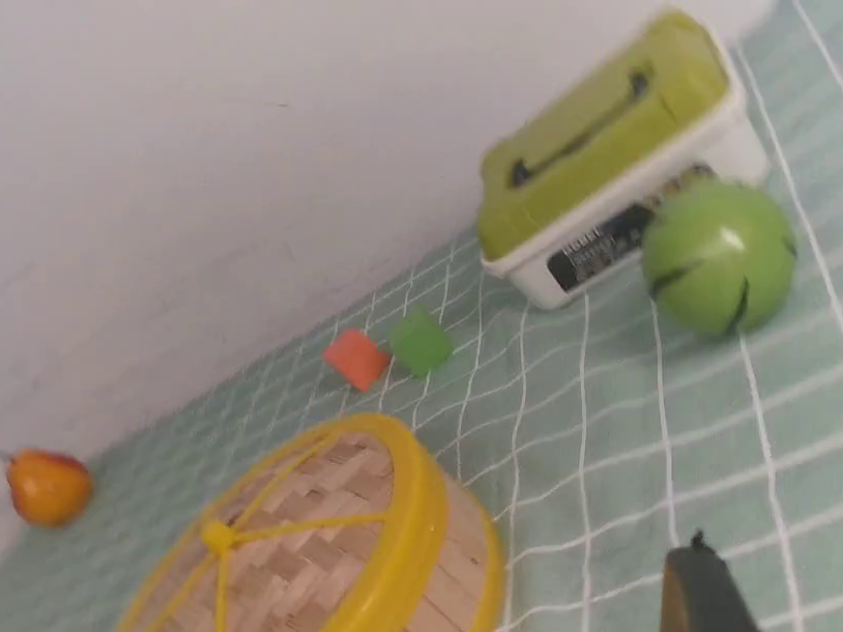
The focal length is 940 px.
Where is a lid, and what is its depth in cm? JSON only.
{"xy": [657, 86], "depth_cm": 56.6}
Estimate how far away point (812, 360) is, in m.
0.454
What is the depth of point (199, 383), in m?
1.048
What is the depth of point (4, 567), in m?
1.165
